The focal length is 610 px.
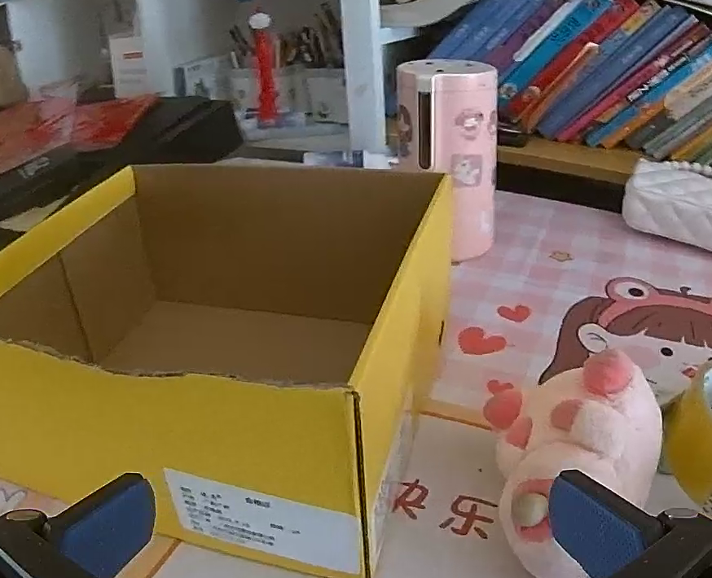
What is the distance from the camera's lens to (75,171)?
692 mm

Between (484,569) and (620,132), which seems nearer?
(484,569)

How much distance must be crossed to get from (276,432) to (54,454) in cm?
13.4

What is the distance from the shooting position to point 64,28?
110.9cm

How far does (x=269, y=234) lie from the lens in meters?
0.422

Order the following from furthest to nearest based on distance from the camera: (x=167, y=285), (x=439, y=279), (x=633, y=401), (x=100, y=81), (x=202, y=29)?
(x=100, y=81) > (x=202, y=29) > (x=167, y=285) > (x=439, y=279) > (x=633, y=401)

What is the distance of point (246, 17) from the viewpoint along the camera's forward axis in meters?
1.024

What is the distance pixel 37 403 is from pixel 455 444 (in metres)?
0.222

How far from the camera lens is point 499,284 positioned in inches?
18.99

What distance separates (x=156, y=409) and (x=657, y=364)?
1.067ft

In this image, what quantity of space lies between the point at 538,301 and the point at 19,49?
1122mm

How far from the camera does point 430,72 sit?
1.468ft

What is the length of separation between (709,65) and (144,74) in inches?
33.34

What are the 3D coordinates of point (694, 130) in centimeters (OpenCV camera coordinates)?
(38.6, -18.7, 60.3)

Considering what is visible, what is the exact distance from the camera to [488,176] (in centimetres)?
48.9

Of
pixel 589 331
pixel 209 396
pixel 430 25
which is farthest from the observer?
pixel 430 25

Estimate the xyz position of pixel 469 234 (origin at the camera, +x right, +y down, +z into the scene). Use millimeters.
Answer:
(96, -46, 506)

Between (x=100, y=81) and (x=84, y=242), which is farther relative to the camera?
(x=100, y=81)

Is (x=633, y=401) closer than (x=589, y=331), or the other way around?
(x=633, y=401)

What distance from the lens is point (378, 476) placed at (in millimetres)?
244

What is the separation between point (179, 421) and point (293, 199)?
0.694ft

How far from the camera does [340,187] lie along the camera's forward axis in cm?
39.6

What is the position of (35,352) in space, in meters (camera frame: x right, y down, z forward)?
(-0.134, 0.025, 0.228)
